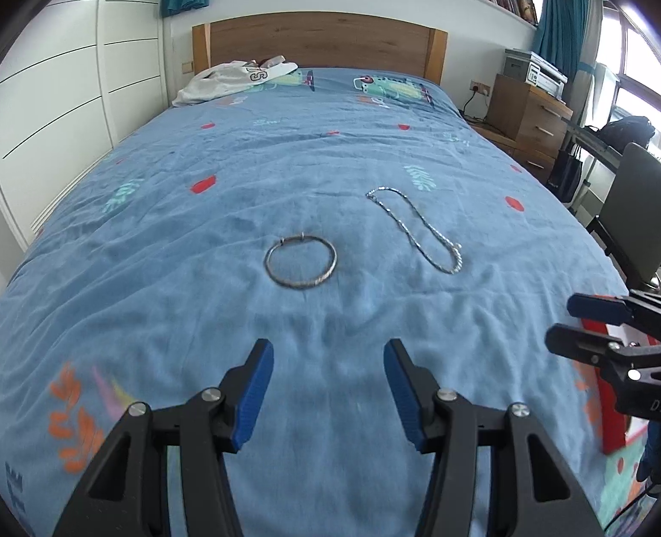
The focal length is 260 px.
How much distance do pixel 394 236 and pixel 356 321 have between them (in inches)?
4.73

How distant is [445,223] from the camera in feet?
1.04

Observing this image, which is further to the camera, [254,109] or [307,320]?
[254,109]

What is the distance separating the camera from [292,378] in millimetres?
179

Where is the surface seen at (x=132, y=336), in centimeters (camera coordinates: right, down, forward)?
(-17.7, 6.0, 18.0)

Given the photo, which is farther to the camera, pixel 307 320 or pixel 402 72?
pixel 402 72

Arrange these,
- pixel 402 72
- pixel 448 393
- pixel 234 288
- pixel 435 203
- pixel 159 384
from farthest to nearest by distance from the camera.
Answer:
pixel 402 72 → pixel 435 203 → pixel 234 288 → pixel 159 384 → pixel 448 393

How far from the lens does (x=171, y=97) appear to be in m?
1.29

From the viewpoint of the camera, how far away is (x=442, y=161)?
48.8cm

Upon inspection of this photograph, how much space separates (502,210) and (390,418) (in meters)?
0.39

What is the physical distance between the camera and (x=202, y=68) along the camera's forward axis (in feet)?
3.73

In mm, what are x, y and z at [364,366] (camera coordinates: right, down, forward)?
(26, 74, 188)

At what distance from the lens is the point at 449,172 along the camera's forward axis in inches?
17.74

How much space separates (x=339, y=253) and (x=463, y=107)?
6.096ft

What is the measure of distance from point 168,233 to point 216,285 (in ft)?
0.36

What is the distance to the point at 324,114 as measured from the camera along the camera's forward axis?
0.65 m

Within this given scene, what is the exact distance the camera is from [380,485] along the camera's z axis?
0.13 metres
